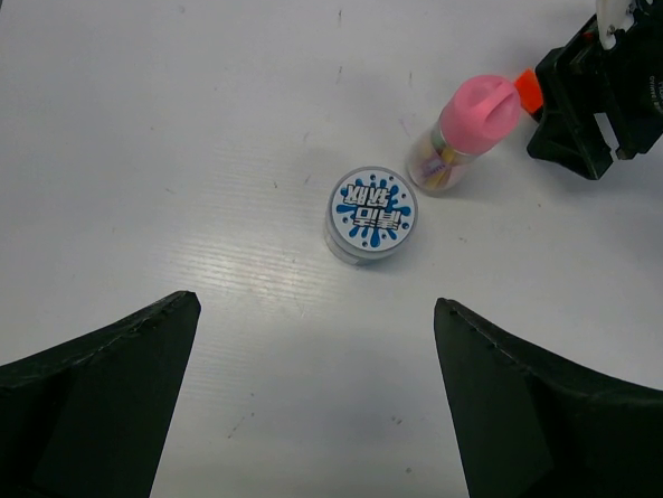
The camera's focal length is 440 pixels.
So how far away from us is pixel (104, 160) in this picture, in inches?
14.5 in.
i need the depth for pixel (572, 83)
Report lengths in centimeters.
29.1 cm.
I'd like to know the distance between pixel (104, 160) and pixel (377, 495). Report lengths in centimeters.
35.4 cm.
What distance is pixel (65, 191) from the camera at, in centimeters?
36.3 cm.
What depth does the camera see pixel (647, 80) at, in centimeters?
27.1 cm.
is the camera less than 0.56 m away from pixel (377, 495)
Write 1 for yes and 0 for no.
1
